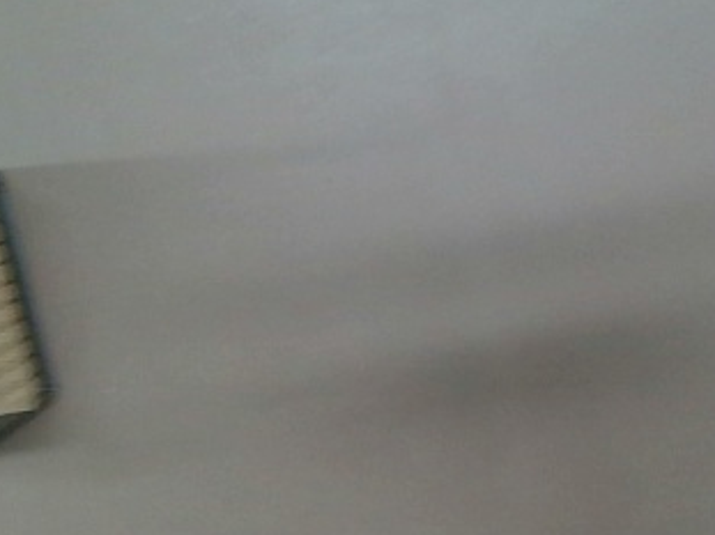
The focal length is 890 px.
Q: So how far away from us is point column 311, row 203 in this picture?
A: 581 mm.
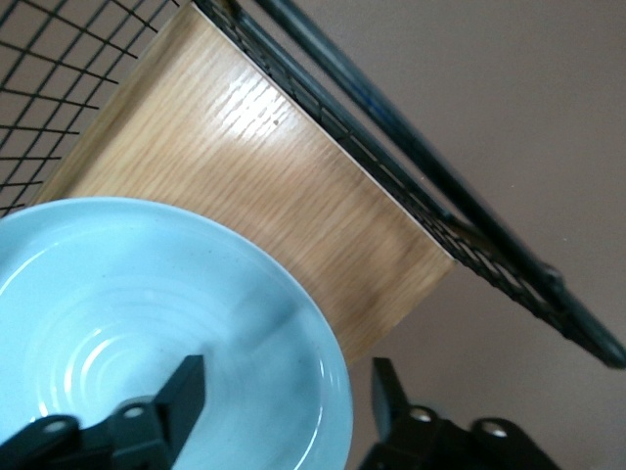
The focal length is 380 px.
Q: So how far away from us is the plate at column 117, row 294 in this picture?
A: 155 mm.
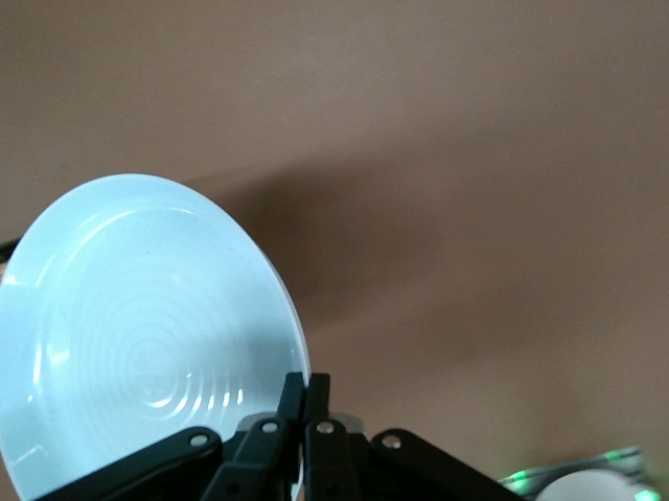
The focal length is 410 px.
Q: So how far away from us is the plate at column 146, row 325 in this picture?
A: 202 mm.
